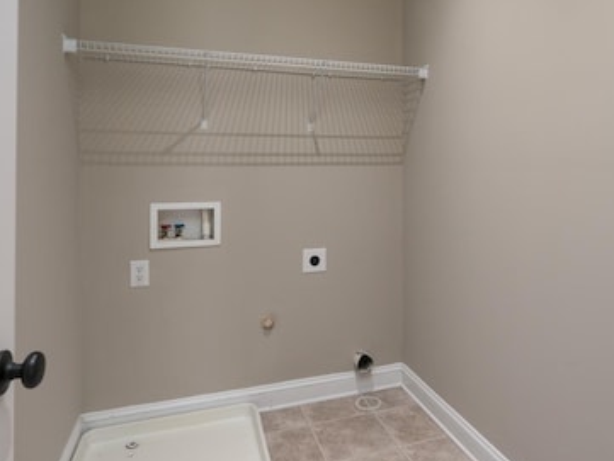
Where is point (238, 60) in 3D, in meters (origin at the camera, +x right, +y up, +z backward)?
(-0.31, 0.83, -2.27)

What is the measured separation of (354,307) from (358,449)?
0.72 meters

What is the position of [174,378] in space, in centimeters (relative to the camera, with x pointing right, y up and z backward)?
(-60, -70, -248)

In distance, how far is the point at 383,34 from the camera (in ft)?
8.12

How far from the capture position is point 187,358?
249 centimetres

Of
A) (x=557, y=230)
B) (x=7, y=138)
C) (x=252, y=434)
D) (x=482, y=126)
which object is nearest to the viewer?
(x=7, y=138)

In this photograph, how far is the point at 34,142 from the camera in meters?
1.65

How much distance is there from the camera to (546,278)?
4.85 ft

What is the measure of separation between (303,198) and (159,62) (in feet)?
3.09

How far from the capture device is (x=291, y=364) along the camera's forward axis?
8.51 ft

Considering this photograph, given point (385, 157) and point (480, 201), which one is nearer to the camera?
point (480, 201)

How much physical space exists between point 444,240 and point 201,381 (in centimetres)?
139

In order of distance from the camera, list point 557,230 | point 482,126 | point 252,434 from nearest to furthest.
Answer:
point 557,230, point 482,126, point 252,434

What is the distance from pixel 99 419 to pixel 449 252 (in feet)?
5.84

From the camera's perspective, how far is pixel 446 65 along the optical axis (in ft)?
6.70

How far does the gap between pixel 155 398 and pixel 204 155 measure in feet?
3.88

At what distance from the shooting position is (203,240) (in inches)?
95.9

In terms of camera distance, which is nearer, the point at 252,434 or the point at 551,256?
the point at 551,256

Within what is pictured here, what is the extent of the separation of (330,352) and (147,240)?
1.11 metres

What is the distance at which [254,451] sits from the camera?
2201mm

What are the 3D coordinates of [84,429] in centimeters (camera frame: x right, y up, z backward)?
(-95, -87, -240)

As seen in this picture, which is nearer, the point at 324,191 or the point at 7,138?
the point at 7,138

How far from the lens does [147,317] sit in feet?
7.98
